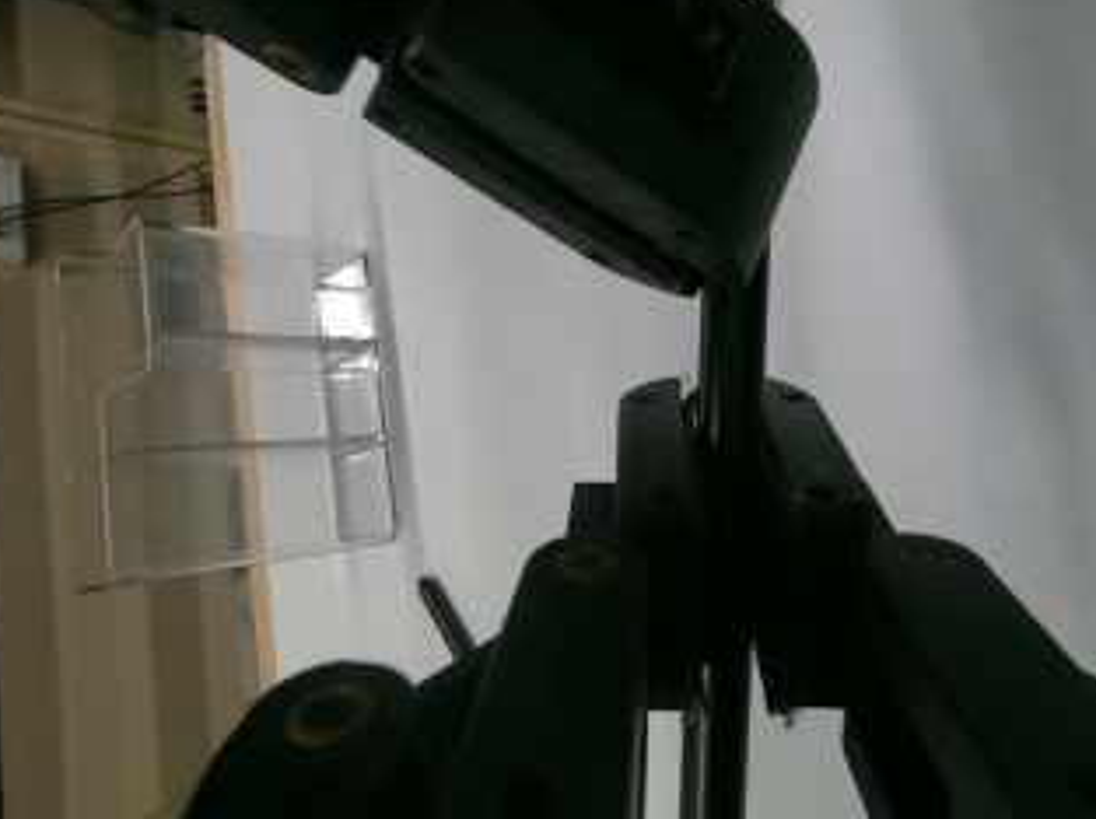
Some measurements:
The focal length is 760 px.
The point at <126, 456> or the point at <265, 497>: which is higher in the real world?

The point at <126, 456>.

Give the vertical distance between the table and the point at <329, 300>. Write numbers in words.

Twenty millimetres.

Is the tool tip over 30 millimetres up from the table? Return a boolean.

True.

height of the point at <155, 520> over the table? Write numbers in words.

Ninety millimetres.

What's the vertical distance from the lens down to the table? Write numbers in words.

One hundred fifty-four millimetres.

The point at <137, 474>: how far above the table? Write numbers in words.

Ninety-three millimetres.

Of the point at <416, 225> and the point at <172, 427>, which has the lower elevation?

The point at <416, 225>.

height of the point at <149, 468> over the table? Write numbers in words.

Ninety millimetres.

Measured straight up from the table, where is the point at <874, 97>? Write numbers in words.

Zero millimetres.

